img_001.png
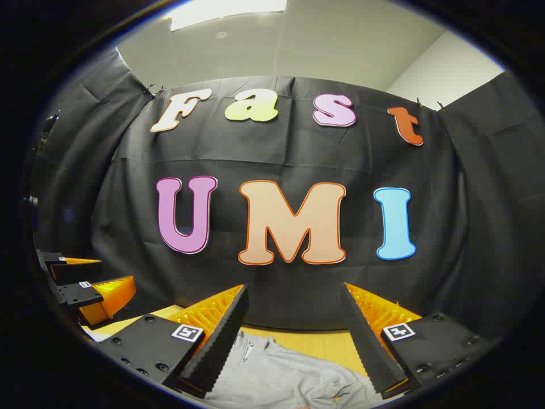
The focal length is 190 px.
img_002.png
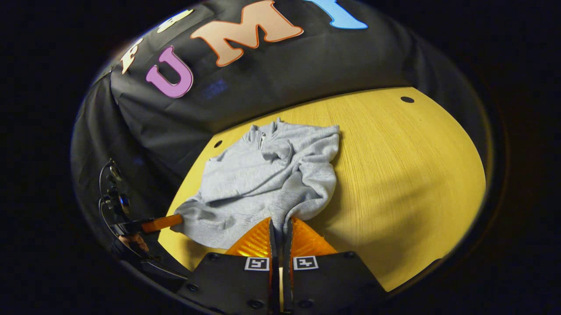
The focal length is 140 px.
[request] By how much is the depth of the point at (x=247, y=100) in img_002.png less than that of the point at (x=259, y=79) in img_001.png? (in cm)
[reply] 21.3 cm
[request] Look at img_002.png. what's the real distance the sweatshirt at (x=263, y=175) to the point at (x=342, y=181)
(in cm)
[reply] ~17.7 cm
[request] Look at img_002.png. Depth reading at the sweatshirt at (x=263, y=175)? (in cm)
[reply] ~32.5 cm
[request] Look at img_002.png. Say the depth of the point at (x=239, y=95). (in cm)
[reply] ~53.3 cm
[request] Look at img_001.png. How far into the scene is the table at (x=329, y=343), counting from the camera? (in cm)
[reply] ~42.6 cm
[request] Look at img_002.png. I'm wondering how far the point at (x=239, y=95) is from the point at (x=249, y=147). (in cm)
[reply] ~28.6 cm
